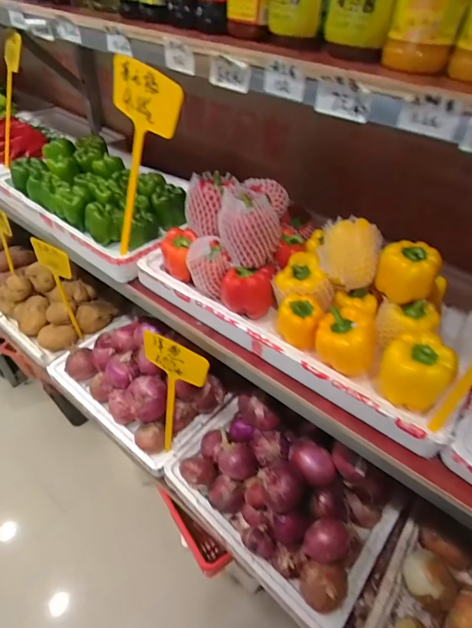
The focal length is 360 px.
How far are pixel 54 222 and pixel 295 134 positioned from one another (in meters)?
0.570

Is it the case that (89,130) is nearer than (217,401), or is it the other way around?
(217,401)

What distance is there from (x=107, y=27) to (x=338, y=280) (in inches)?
22.40

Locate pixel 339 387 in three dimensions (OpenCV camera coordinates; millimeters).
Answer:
(153, 109, 526)

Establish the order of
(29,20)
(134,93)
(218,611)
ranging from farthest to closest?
(218,611) → (29,20) → (134,93)

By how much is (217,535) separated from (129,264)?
1.927 feet

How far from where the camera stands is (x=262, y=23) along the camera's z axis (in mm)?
508

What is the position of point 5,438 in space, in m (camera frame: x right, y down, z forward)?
(-1.130, 0.610, 1.741)

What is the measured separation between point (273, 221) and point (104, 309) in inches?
28.29

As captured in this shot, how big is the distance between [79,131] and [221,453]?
1161 mm

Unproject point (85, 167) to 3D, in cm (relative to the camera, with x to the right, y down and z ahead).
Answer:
(-39.5, -38.5, 93.7)

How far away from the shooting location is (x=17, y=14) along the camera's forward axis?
2.336ft

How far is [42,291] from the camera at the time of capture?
1.108 meters

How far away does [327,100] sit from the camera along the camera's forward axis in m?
0.439

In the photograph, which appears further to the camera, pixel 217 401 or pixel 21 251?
pixel 21 251

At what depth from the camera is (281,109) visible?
0.800 meters

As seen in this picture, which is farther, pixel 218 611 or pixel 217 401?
pixel 218 611

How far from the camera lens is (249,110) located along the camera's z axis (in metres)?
0.868

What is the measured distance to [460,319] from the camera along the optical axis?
2.242 ft

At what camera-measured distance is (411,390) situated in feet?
1.644

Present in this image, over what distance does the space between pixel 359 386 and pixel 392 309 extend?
0.135m

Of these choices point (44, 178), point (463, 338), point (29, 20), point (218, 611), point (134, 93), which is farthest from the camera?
point (218, 611)

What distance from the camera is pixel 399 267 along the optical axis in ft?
1.708
